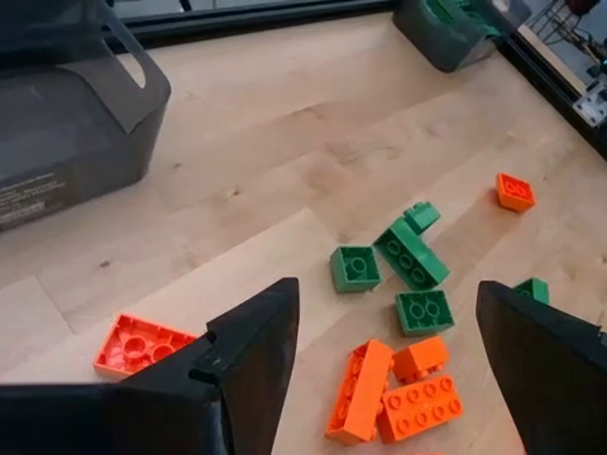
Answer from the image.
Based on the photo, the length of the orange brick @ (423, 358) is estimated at 0.044 m.
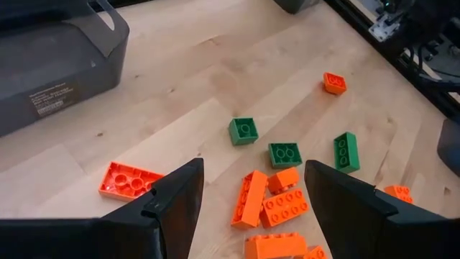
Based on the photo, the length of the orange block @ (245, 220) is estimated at 0.070 m.
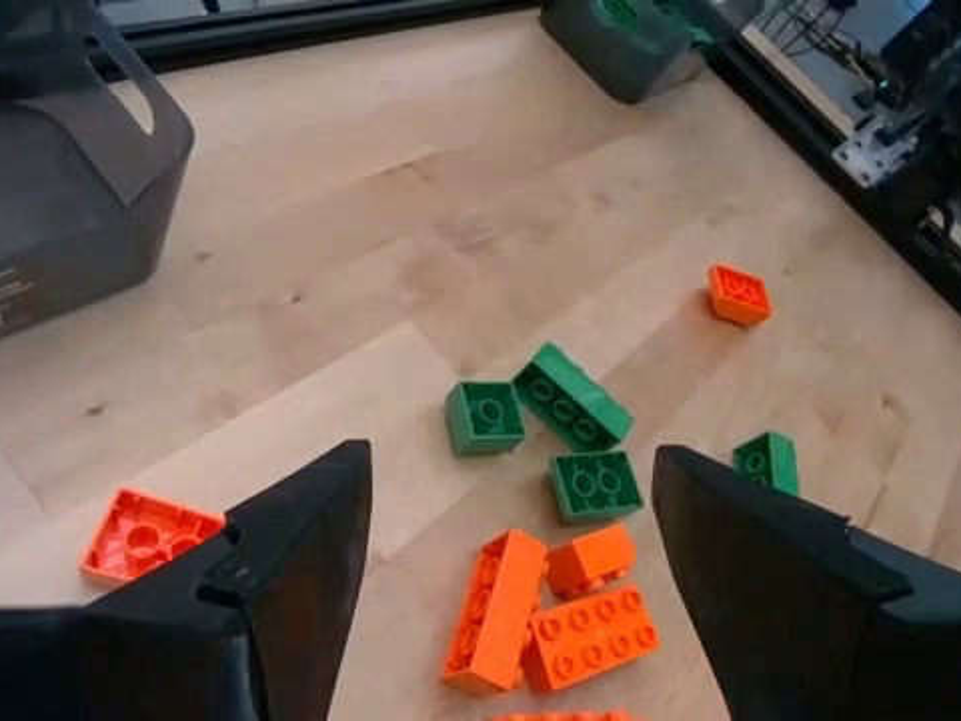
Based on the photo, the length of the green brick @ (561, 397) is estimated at 0.063 m.
